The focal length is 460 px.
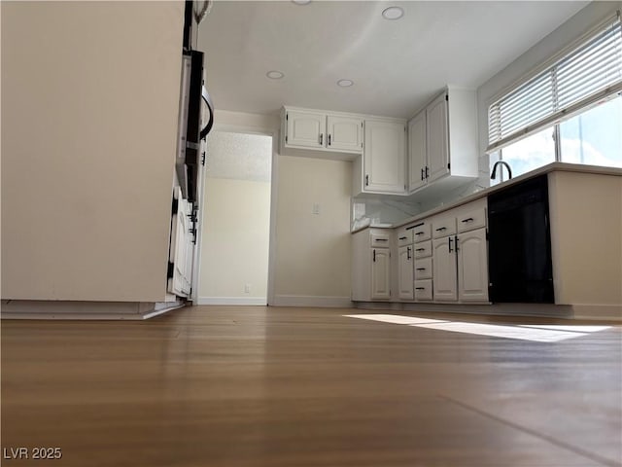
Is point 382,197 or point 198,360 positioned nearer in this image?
point 198,360

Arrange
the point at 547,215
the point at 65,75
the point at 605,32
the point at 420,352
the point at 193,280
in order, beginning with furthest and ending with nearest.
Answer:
the point at 193,280
the point at 605,32
the point at 547,215
the point at 65,75
the point at 420,352

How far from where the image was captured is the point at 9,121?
1313mm

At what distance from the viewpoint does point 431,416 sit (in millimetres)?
232

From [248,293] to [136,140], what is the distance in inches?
257

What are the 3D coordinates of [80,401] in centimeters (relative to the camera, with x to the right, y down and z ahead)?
(-12, 9, 24)

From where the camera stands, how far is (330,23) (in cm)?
345

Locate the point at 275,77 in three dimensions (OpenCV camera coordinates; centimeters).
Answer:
(-33, -144, 428)

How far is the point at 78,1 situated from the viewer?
4.62 ft

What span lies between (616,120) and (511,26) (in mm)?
1042

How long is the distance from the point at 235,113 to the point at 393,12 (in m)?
2.27

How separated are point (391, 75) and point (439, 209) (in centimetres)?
136

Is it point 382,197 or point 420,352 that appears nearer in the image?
point 420,352

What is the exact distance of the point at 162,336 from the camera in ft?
2.59

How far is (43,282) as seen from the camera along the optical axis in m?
1.27

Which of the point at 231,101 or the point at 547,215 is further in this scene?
the point at 231,101

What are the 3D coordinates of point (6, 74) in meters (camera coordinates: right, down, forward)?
(-0.87, -0.45, 1.32)

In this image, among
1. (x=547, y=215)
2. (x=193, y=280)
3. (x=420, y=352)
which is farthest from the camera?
(x=193, y=280)

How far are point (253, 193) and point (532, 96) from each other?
17.5ft

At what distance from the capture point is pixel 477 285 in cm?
322

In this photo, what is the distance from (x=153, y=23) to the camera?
4.80 ft

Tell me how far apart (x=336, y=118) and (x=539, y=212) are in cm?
285

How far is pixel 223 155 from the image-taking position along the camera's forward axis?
277 inches
